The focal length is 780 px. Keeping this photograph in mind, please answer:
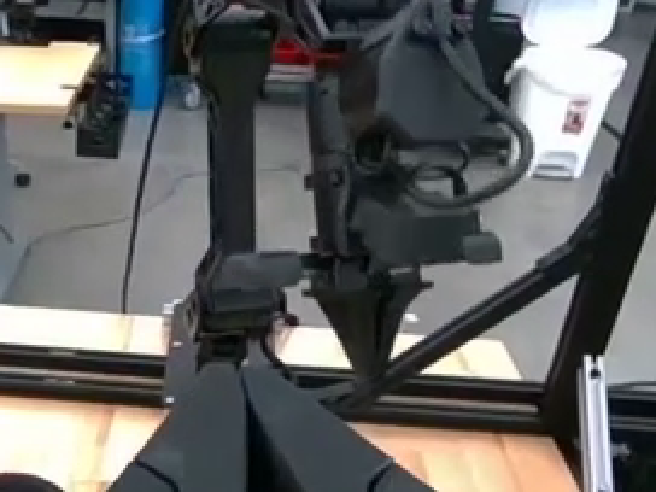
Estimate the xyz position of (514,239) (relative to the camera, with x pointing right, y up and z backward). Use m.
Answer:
(0.760, 0.021, -3.519)

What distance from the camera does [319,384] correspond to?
0.892 meters

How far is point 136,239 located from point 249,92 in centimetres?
242.3

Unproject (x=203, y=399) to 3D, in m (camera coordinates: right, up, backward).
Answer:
(-0.015, -0.018, -0.090)

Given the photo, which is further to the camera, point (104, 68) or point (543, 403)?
point (104, 68)

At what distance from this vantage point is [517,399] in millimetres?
930

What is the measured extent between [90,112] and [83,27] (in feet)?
8.375

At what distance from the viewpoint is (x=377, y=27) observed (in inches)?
18.33

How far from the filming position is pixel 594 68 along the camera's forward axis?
393.2cm

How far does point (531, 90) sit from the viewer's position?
401.2 cm

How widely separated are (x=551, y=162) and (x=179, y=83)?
219.6cm

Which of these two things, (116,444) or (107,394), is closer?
(116,444)

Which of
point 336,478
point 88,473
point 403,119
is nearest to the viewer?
point 336,478

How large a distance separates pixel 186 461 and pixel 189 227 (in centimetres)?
321.8

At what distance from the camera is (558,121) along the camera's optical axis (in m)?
4.014

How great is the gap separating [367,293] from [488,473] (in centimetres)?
39.9

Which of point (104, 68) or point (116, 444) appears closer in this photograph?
point (116, 444)

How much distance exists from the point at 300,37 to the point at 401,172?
11.5cm

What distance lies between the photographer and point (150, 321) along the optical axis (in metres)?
0.987

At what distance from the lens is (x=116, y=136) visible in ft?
7.431

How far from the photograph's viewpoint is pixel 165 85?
480.7 centimetres

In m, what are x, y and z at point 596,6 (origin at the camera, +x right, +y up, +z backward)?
(1.205, 1.106, -3.954)

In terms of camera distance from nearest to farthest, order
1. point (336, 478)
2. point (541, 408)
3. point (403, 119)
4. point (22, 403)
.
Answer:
point (336, 478)
point (403, 119)
point (22, 403)
point (541, 408)
